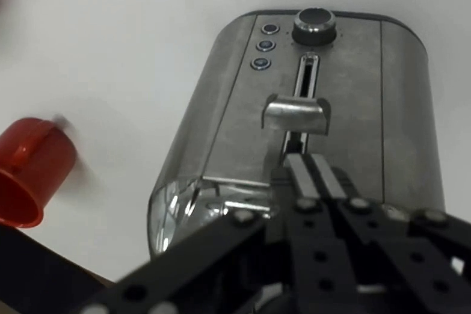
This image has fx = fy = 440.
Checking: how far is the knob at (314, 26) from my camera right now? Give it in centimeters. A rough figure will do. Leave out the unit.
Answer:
28
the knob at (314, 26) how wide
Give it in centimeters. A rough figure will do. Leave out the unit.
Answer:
3
